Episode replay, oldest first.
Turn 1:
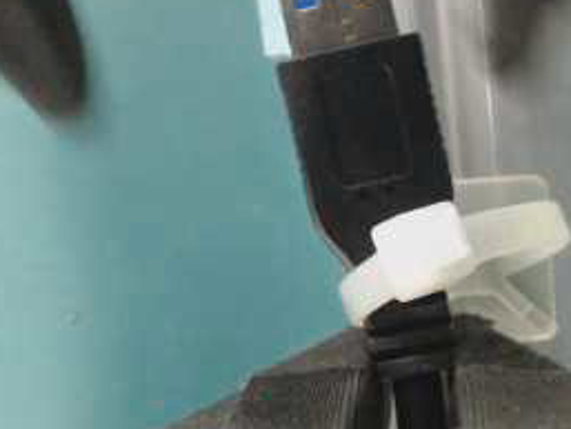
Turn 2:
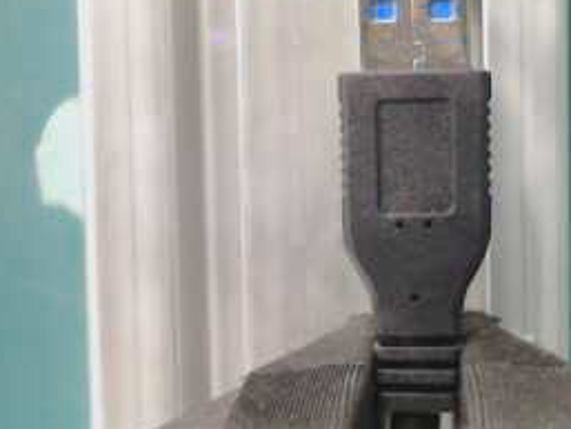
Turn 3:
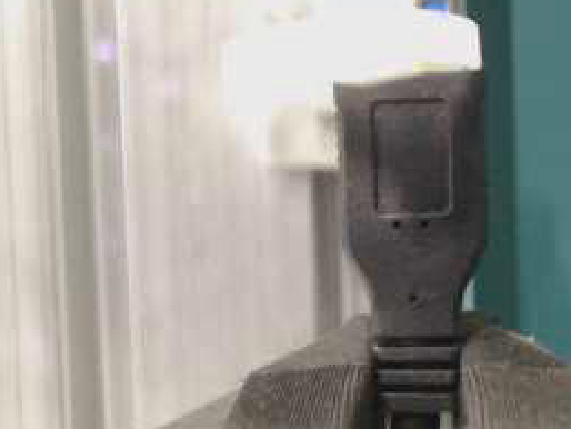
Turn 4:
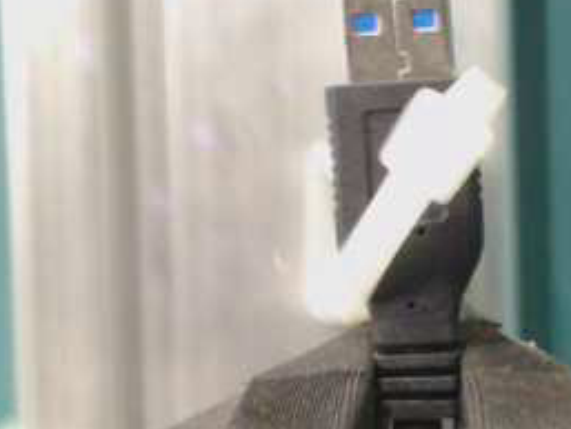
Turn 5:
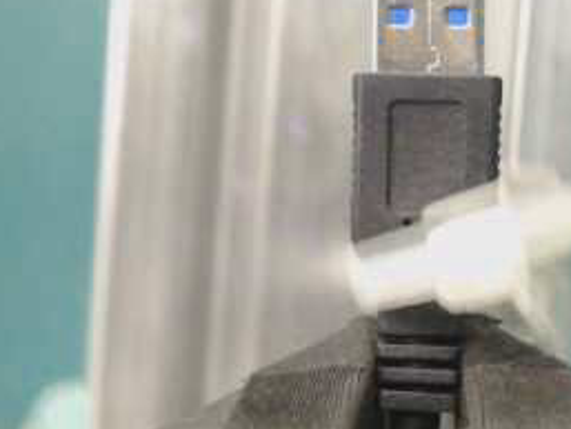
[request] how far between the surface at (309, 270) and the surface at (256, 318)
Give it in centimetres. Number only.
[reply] 1.0
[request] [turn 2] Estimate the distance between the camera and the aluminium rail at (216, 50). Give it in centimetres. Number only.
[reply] 19.3
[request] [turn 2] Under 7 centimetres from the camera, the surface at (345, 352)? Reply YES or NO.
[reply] NO.
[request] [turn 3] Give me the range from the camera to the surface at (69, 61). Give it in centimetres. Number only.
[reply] 18.6
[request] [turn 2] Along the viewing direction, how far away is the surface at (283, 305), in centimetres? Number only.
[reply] 19.6
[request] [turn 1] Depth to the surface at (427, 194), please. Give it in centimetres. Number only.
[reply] 14.3
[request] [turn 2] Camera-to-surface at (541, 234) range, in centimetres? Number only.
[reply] 18.7
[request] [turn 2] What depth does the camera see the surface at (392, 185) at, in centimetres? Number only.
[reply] 14.2
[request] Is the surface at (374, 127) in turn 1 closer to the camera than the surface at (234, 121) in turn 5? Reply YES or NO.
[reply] YES.
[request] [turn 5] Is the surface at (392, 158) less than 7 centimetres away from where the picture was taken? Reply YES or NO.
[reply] NO.
